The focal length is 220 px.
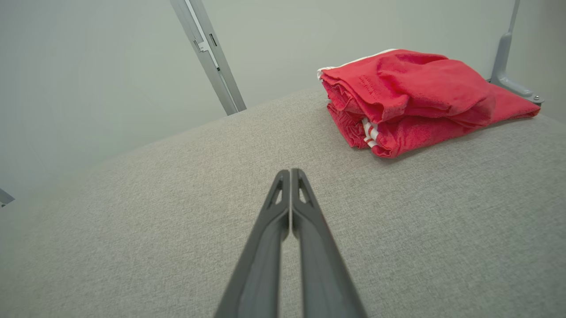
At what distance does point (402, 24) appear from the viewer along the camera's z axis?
0.68 m

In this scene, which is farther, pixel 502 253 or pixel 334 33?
pixel 334 33

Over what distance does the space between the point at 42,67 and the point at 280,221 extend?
0.94 metres

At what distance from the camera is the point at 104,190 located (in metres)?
0.35

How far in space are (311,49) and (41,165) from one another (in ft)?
3.55

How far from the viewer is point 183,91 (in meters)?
0.71

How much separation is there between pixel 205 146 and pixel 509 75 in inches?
44.72

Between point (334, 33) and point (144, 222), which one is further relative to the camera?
point (334, 33)

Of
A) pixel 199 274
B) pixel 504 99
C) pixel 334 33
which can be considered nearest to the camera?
pixel 199 274

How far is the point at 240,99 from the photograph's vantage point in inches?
30.11

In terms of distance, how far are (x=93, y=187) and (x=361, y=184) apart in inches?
17.20

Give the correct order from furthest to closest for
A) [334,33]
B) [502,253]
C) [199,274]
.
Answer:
[334,33], [199,274], [502,253]

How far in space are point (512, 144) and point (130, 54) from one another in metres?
0.86

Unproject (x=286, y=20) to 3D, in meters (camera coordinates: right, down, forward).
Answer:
(0.010, -0.412, 0.641)

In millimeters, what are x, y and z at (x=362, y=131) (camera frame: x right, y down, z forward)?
(94, -33, 259)

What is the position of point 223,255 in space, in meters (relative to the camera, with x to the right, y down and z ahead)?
(-0.055, 0.089, 0.201)

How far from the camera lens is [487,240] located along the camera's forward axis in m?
0.16

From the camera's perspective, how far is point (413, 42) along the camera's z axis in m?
0.71

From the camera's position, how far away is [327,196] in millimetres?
220

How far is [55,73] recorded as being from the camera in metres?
0.62

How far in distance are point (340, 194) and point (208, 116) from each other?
2.187ft

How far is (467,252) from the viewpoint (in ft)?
0.51

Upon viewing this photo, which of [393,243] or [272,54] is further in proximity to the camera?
[272,54]
